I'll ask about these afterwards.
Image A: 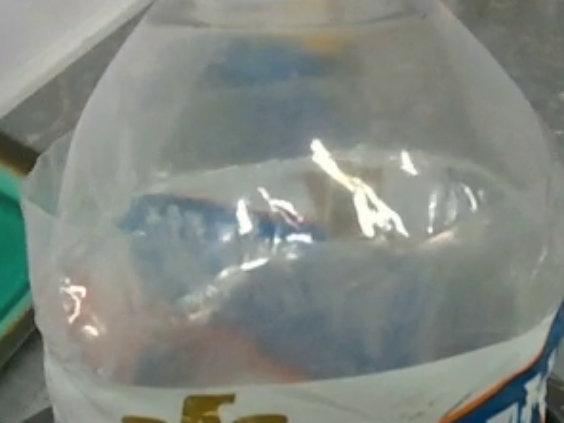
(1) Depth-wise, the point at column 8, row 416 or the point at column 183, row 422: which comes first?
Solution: It looks like the point at column 183, row 422 is nearer.
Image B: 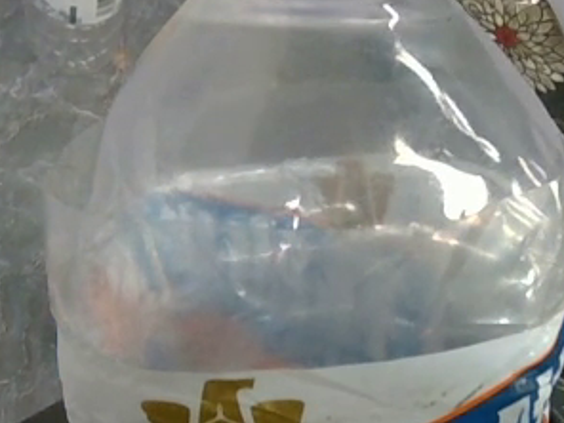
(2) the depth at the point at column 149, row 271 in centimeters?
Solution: Looks like 7.2 cm.
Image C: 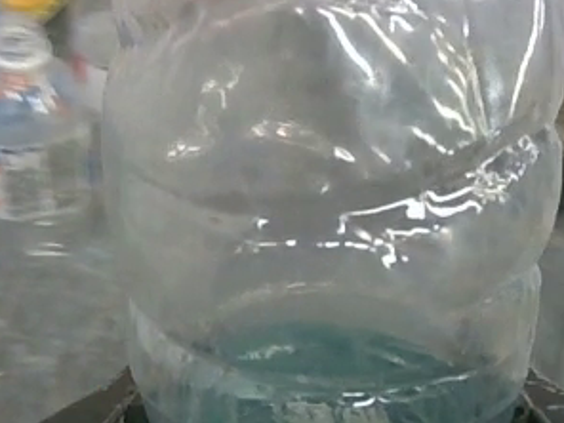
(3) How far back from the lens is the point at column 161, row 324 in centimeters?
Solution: The depth is 9.9 cm.
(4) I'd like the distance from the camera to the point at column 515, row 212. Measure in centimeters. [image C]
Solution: Approximately 9.2 cm.
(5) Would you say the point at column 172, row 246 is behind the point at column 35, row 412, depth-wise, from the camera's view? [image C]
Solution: No.
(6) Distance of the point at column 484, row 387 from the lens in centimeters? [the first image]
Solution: The point at column 484, row 387 sits about 8.2 cm away.
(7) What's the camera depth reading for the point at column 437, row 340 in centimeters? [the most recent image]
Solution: 9.0 cm, roughly.
